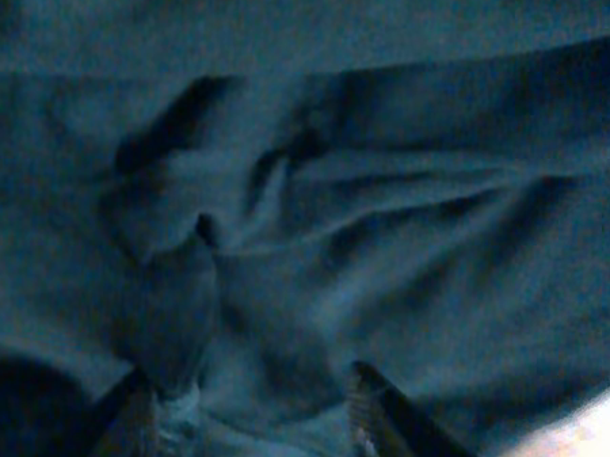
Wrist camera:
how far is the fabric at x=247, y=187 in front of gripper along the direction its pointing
11mm.
